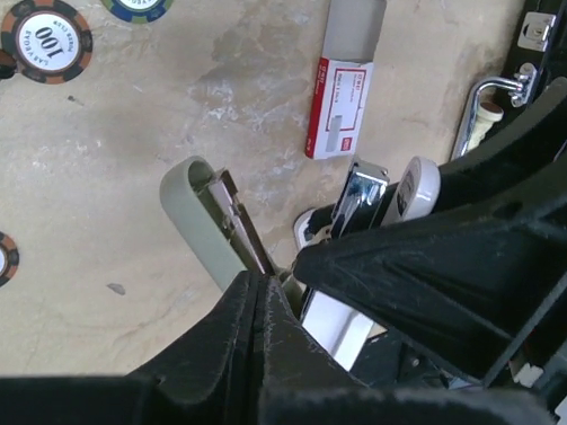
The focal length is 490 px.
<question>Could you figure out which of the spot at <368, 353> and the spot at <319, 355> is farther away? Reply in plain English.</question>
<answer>Farther: the spot at <368, 353></answer>
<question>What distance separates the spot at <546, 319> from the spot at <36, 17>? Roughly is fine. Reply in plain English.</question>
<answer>It's about 25 cm.</answer>
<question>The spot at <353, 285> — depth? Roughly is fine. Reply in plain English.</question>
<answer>Estimated at 18 cm.</answer>
